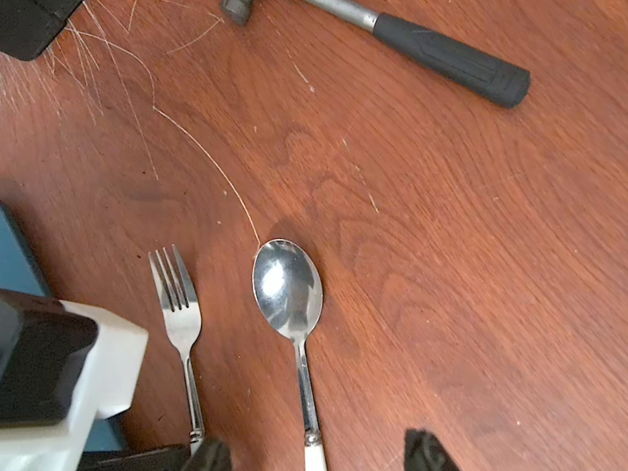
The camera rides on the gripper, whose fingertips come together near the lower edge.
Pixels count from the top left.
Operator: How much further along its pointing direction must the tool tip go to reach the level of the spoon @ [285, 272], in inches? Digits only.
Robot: 4.6
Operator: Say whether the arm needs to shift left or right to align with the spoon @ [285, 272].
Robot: left
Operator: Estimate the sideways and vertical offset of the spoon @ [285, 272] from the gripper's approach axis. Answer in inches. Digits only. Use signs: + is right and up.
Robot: -0.9, -1.1
